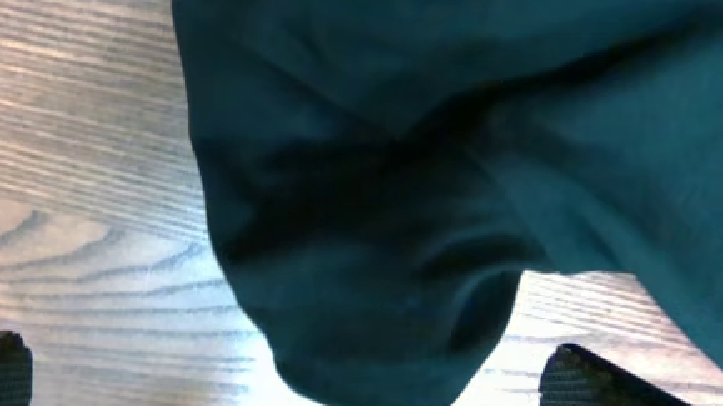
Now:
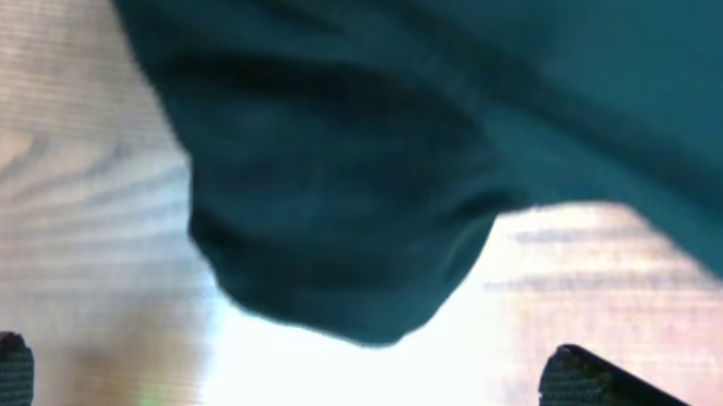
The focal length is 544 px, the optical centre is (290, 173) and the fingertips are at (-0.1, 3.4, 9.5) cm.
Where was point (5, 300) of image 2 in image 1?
[52, 372]
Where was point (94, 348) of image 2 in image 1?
out of view
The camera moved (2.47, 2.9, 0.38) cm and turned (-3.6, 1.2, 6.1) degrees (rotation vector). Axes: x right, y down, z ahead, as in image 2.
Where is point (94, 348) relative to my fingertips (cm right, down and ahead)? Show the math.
In image 1: out of view, so can't triangulate
Depth ≈ 25.4 cm
Right of the camera ≈ -9.3 cm
Down from the camera ≈ 8.3 cm
From the fingertips = (right, down, depth) - fingertips = (-9.3, 8.3, 25.4) - (-0.1, 3.4, 9.5) = (-9.2, 4.9, 15.9) cm
Would the fingertips close on that exact spot? no
